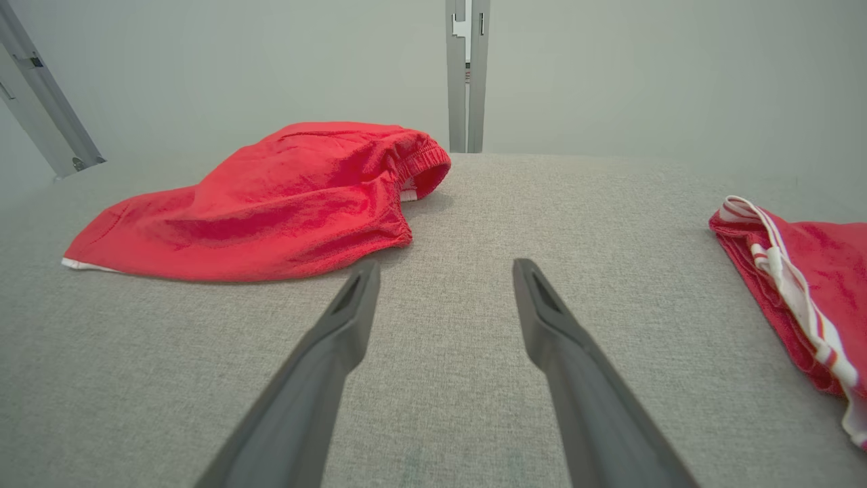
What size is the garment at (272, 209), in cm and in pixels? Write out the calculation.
Actual size ≈ 31.0 cm
Edge pixels: (98, 268), (446, 152)
Size in the image = √((446 - 98)² + (268 - 152)²) = 367 px
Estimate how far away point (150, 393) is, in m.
0.19
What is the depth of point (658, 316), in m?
0.21
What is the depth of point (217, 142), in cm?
82.0
